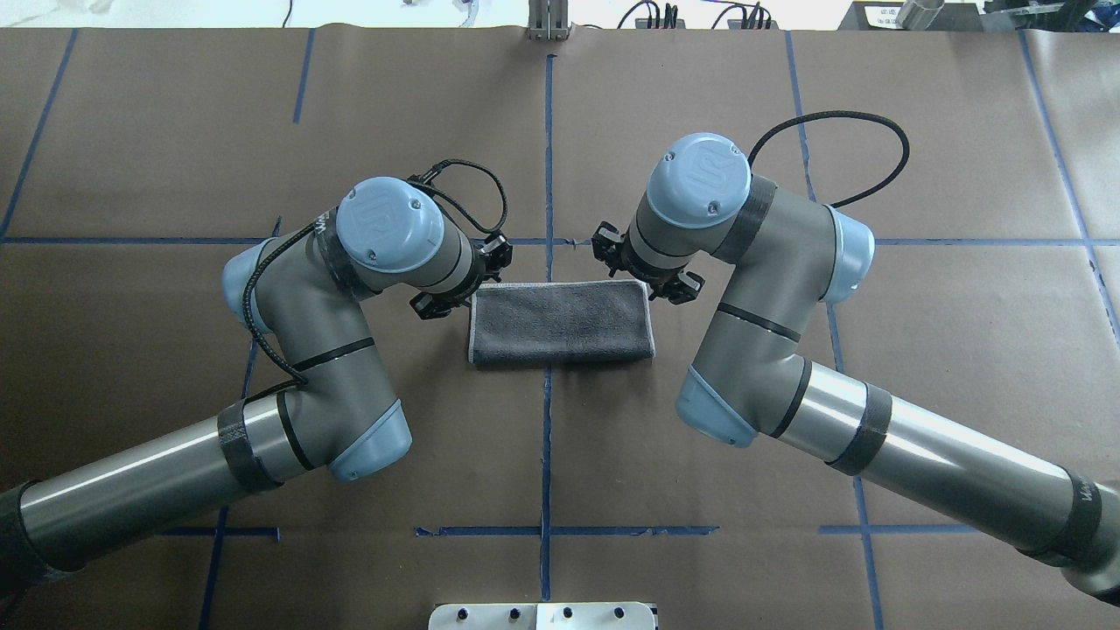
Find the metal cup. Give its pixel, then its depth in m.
(914, 15), 1.078 m
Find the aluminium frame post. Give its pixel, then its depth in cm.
(548, 19), 99.2 cm
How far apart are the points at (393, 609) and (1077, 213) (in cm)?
112.0
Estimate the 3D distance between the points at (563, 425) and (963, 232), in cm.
65.9
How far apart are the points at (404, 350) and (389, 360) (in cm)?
2.3
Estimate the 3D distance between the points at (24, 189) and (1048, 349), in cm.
149.7
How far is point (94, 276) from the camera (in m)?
0.868
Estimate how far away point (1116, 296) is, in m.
0.870
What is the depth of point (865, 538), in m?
0.759
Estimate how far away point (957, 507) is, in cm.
48.7
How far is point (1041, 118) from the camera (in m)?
0.983
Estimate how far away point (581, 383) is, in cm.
82.4
